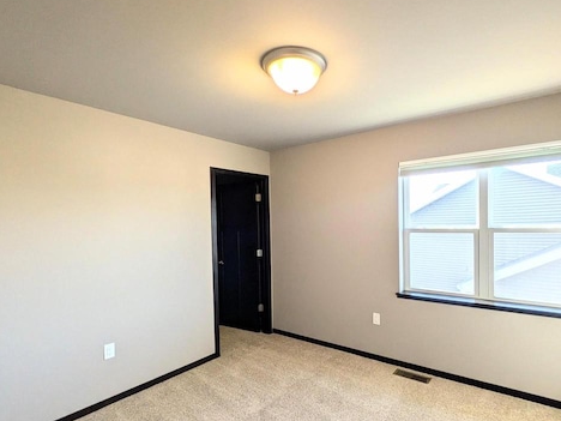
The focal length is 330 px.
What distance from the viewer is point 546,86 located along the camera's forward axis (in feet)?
6.97

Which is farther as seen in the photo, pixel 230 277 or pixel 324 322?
pixel 230 277

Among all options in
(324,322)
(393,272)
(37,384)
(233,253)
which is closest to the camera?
(37,384)

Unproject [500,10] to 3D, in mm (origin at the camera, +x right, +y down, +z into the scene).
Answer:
(981, -884, 1388)

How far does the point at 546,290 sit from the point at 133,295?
340 cm

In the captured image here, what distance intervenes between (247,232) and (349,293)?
1667 millimetres

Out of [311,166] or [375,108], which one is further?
[311,166]

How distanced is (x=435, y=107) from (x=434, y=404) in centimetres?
237

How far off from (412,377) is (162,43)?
3.13 metres

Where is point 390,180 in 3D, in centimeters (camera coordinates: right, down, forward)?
(111, -29, 315)

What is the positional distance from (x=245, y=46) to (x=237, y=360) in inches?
115

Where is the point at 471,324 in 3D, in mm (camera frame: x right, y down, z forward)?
(1656, 985, 2558)

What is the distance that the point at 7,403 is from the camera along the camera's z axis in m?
2.29

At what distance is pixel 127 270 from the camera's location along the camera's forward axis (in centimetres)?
295

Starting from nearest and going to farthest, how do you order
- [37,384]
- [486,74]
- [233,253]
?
[486,74]
[37,384]
[233,253]

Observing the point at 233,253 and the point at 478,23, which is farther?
the point at 233,253

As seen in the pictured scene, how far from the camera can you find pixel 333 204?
3600 mm

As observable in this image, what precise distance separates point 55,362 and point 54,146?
1559 mm

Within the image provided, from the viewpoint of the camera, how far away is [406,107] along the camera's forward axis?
261 centimetres

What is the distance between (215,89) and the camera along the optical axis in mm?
2382

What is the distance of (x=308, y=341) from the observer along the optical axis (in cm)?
380

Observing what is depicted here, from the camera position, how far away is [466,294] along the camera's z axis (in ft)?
8.77

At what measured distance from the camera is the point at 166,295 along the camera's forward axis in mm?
3187
